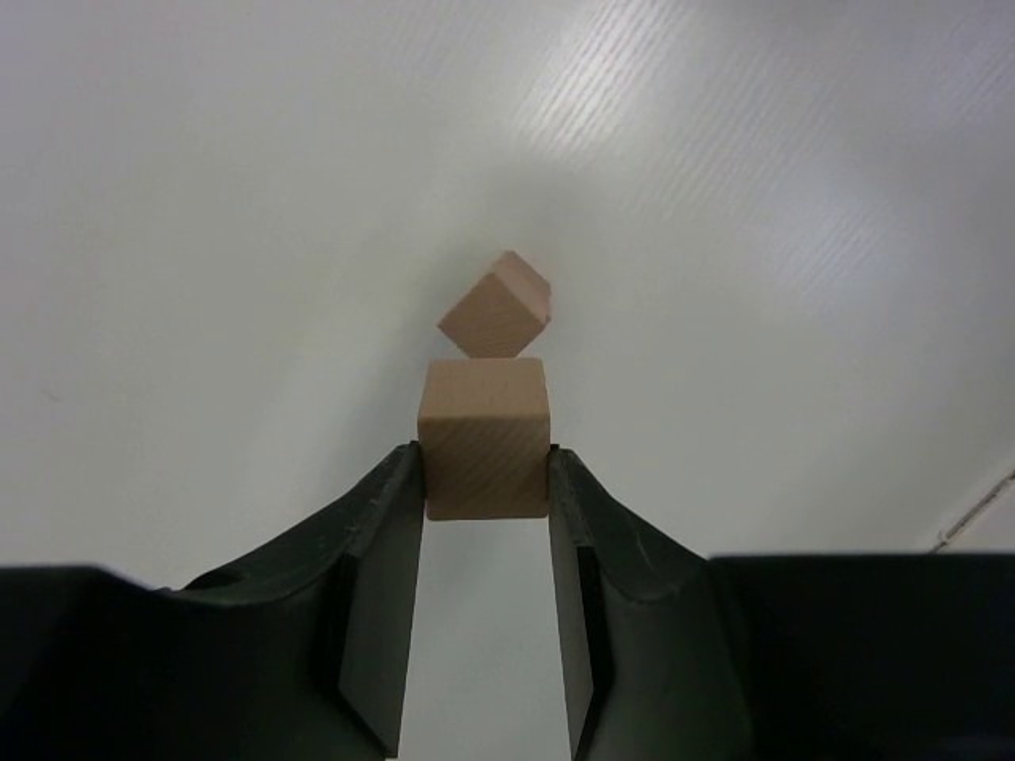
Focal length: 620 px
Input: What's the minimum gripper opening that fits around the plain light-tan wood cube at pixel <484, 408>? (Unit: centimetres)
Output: 3.0 cm.
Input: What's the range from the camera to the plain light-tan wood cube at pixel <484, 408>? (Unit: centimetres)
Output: 14.5 cm.
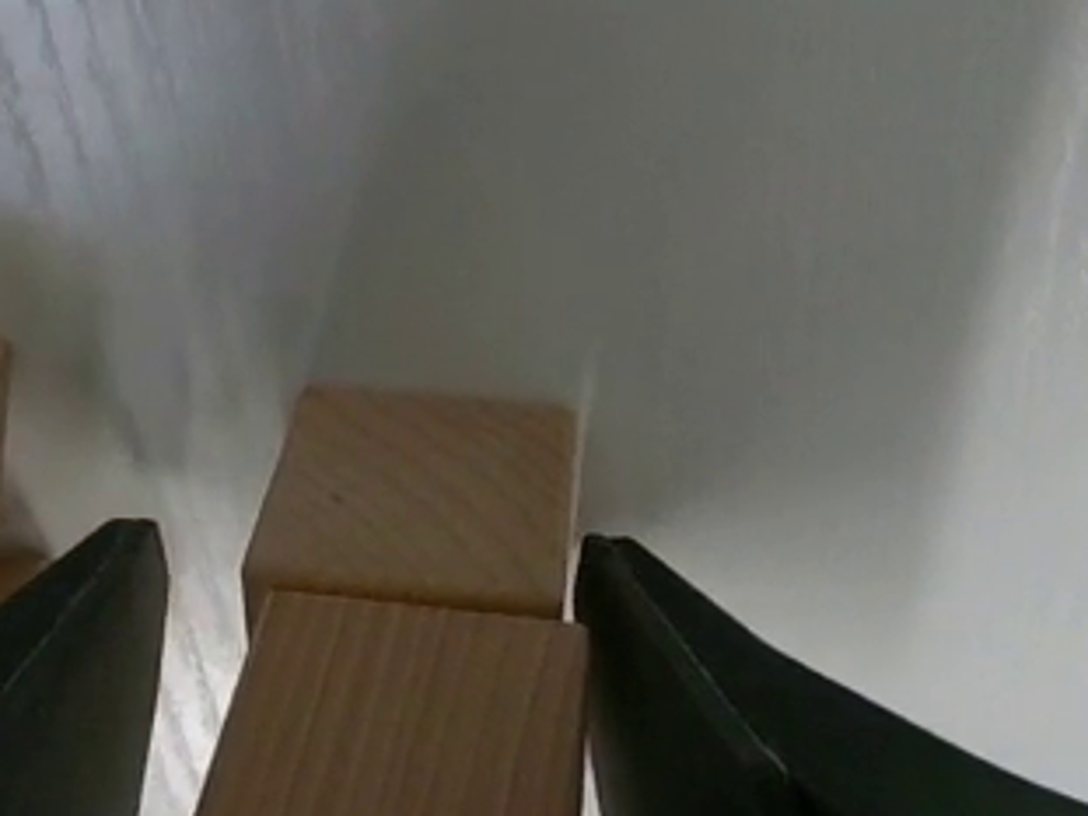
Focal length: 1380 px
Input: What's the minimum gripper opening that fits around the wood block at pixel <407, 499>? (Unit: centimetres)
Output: 2.9 cm.
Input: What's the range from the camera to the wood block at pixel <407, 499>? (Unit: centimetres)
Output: 13.2 cm.
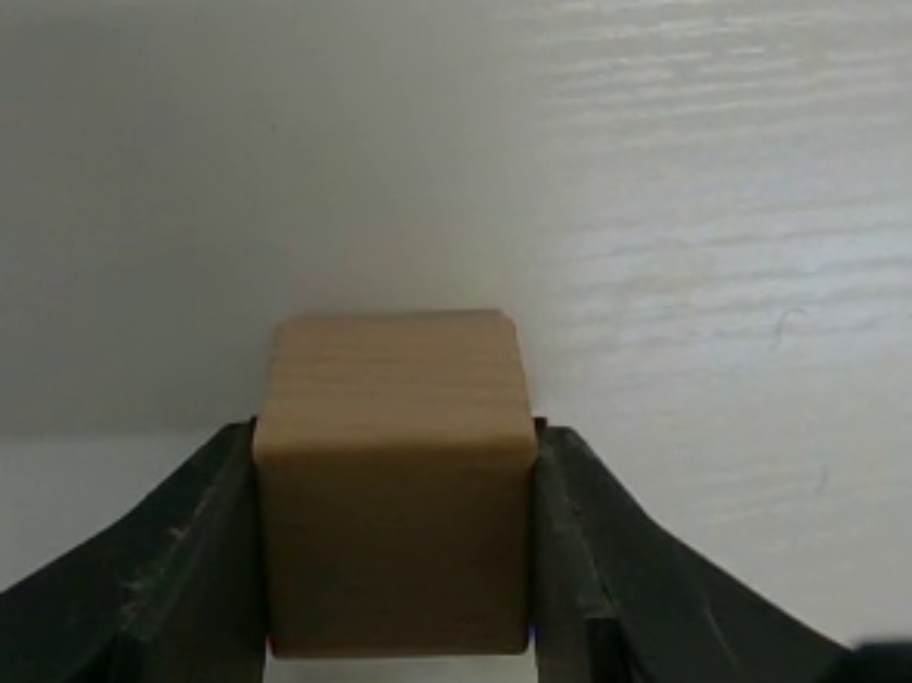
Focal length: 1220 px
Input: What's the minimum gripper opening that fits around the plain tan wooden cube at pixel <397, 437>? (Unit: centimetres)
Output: 2.8 cm.
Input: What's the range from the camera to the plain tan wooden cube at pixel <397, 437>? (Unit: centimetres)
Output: 12.4 cm.
